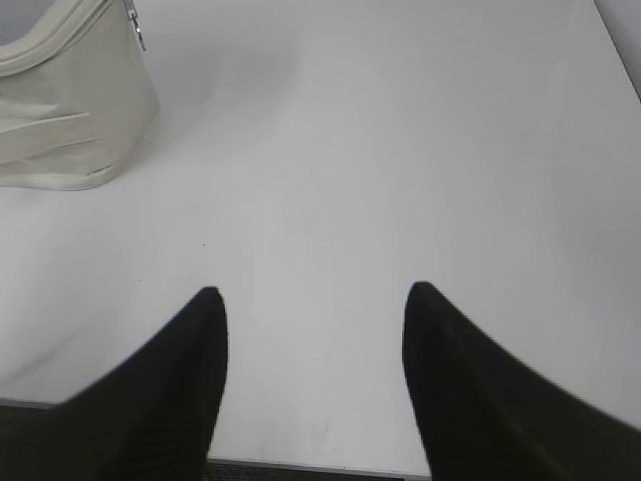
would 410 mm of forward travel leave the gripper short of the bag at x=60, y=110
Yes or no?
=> No
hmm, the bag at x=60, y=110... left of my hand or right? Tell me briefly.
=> It's left for the bag at x=60, y=110.
